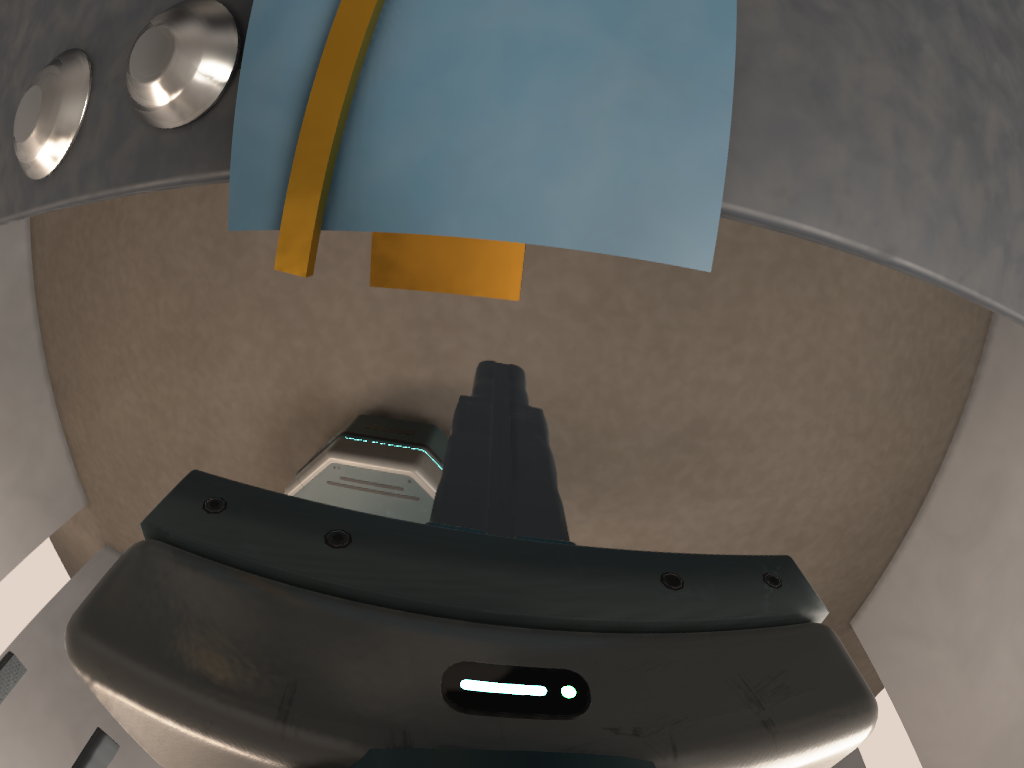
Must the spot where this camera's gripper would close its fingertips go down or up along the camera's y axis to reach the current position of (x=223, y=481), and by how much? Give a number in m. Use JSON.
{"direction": "down", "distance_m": 0.017}

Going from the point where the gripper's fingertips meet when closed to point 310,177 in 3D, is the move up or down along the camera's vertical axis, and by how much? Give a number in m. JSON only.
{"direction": "up", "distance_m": 0.102}

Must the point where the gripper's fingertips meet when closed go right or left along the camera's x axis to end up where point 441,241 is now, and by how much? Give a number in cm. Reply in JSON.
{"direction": "left", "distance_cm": 2.7}

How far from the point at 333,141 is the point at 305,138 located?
0.02 meters

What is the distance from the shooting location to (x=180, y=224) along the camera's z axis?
1099 mm

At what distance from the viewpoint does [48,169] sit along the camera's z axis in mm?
243

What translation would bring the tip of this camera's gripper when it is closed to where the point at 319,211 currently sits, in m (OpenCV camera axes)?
(-0.088, -0.086, -0.011)

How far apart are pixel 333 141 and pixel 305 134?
0.02 meters

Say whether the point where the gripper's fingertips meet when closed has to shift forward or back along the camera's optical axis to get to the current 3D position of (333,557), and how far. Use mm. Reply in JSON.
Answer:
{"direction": "back", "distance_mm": 145}

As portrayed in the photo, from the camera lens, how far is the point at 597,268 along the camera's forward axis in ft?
3.56

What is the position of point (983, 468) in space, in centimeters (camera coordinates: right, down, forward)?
(171.0, 30.6, 97.0)

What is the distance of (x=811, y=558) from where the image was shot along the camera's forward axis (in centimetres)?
137.9

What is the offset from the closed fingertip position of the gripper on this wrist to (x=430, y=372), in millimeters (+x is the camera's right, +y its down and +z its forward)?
(-215, -33, 1008)

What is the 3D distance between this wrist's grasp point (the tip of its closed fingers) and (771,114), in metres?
0.24

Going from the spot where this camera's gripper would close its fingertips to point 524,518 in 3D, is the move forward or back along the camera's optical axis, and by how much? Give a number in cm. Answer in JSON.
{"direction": "back", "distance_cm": 10.8}

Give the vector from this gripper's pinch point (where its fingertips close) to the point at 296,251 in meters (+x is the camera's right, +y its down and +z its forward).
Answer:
(-0.102, -0.068, -0.005)

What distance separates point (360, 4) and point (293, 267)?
0.458 feet

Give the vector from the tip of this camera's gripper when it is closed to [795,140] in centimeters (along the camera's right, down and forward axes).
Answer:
(19.0, -15.9, 1.4)

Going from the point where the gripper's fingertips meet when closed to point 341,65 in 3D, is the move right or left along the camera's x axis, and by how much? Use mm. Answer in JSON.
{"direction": "left", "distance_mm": 75}

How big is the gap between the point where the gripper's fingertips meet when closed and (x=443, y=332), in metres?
0.99
